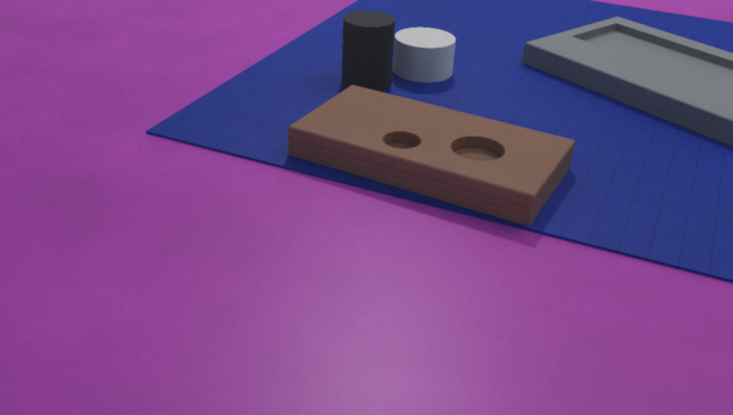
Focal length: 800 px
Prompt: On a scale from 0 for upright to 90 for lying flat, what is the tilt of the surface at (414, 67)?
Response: 0°

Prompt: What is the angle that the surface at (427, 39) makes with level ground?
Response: 0°

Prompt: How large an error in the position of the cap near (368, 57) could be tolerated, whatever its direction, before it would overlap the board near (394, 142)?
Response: 2 centimeters

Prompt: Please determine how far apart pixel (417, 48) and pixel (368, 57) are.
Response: 3 centimeters

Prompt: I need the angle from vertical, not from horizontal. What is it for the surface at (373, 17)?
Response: 90°

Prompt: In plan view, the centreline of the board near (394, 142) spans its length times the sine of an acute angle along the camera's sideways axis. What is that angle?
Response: 63°

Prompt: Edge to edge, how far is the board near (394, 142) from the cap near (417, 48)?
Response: 4 centimeters

